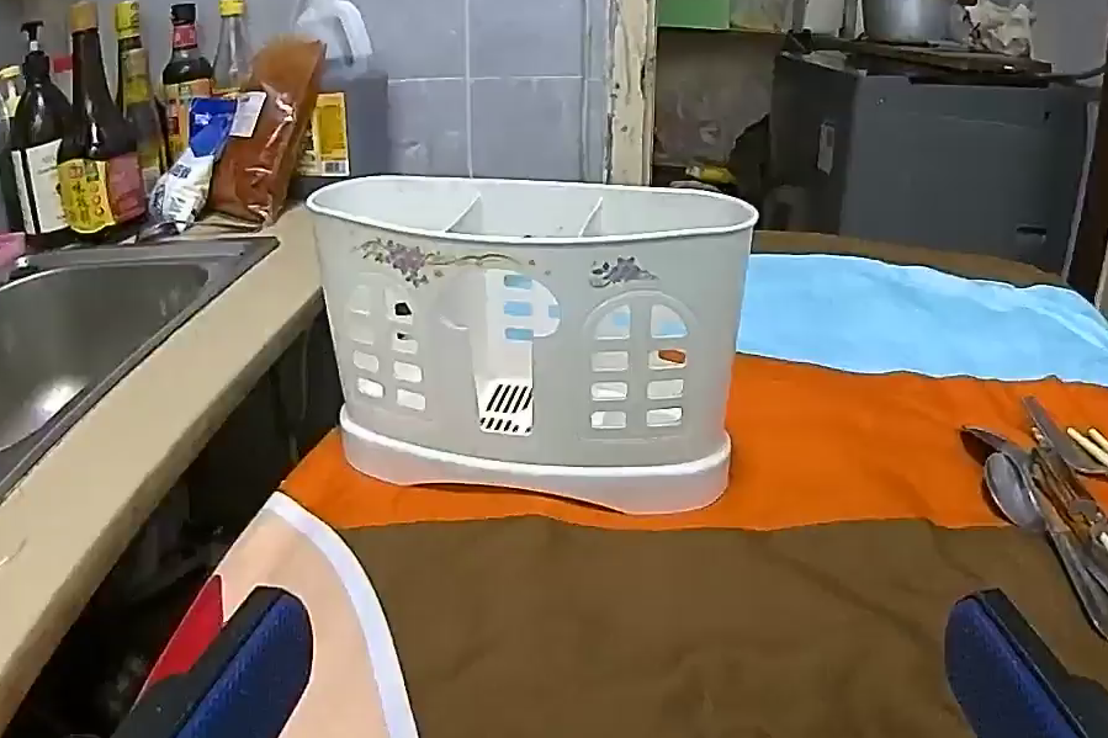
### Which one is more in the foreground, the white plastic utensil holder at column 536, row 341 or the striped cloth at column 703, row 691? Answer in a sentence.
Measured from the camera, the closer of the white plastic utensil holder at column 536, row 341 and the striped cloth at column 703, row 691 is the striped cloth.

### The white plastic utensil holder at column 536, row 341 width? Use cm. Roughly is fine. Answer in a sentence.
The span of the white plastic utensil holder at column 536, row 341 from edge to edge is 17 cm.

### What's the distance from my viewpoint to the steel sink at column 14, row 357? Use cm. Roughly is fine. Answer in a sentence.
The distance between the lens and the steel sink at column 14, row 357 is 60 cm.

